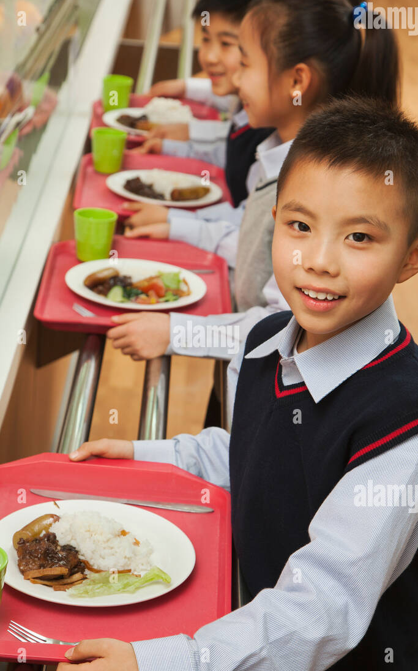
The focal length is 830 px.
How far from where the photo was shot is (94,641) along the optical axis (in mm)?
835

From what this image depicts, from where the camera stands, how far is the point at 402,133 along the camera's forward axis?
0.99 meters

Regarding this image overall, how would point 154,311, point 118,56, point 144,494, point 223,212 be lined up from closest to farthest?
point 144,494 → point 154,311 → point 223,212 → point 118,56

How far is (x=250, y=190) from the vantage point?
2.27 meters

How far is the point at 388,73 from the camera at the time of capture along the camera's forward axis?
175 centimetres

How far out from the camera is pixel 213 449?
4.29 ft

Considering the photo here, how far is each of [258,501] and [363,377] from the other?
24 cm

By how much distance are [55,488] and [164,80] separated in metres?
3.06

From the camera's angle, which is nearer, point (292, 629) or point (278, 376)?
point (292, 629)

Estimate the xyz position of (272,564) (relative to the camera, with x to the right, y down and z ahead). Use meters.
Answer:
(0.08, 0.31, 1.10)

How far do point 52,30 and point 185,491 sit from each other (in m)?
1.70

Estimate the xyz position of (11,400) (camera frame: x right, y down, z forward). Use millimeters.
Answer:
(-397, 131, 1673)

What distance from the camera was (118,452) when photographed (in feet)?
4.06

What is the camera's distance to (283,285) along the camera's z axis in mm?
1007

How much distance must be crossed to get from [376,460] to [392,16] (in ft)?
32.9

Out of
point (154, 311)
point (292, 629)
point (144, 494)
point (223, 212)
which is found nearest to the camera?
point (292, 629)

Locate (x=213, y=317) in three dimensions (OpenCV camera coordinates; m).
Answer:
(0.01, -0.04, 1.64)

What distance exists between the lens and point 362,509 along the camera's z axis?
87 centimetres

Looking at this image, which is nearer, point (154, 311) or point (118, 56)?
point (154, 311)

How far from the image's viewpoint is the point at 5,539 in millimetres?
1012

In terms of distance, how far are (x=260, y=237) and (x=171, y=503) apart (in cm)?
72

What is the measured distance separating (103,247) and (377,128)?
975 millimetres
